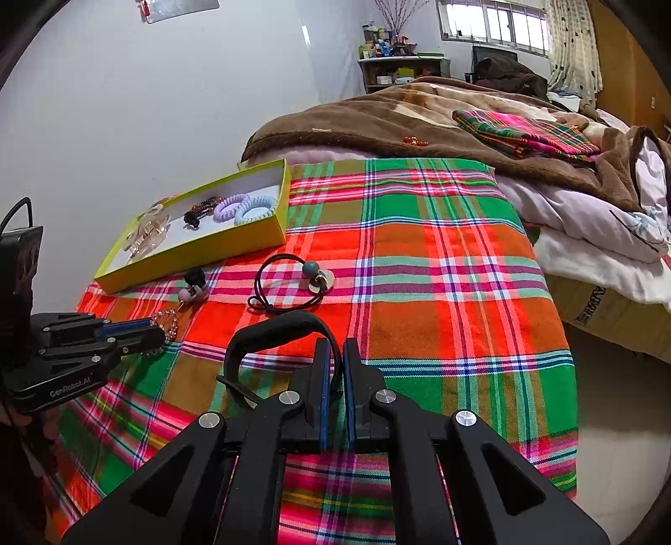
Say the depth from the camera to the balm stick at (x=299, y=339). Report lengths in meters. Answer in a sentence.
The camera can't see the balm stick from here.

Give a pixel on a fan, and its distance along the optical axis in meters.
I can't tell, because I don't see any fan.

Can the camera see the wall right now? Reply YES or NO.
YES.

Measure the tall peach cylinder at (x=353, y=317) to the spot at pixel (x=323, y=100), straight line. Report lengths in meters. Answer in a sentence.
I can't see the tall peach cylinder here.

